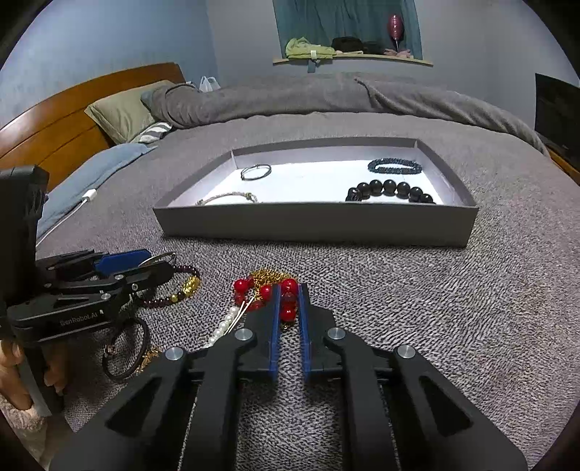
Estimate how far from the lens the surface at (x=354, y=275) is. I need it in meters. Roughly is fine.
0.14

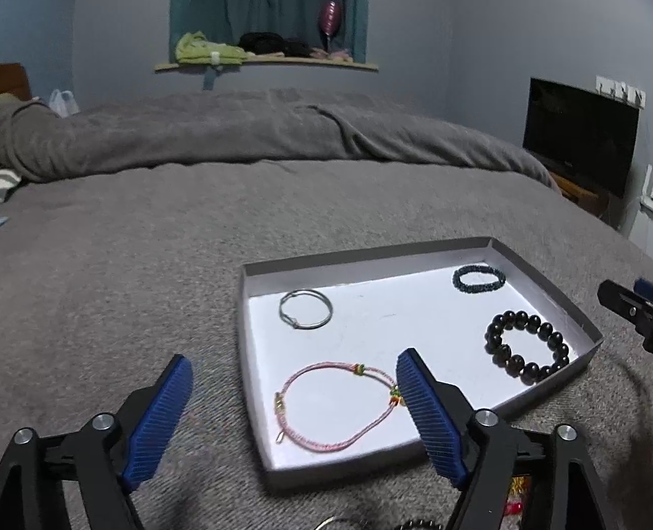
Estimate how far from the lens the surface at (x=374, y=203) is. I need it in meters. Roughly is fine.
0.50

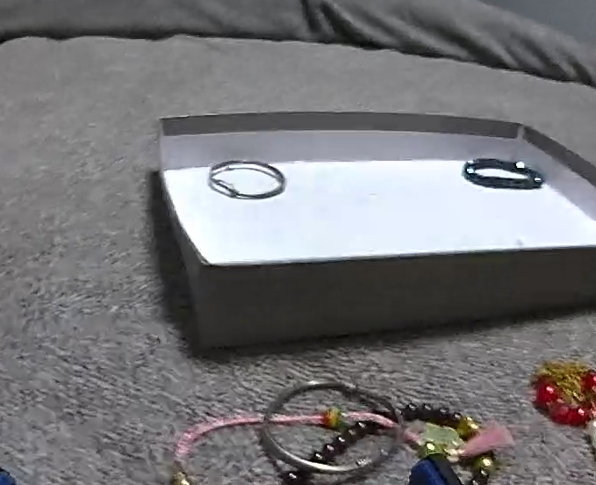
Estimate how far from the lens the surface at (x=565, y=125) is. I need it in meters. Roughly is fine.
0.61

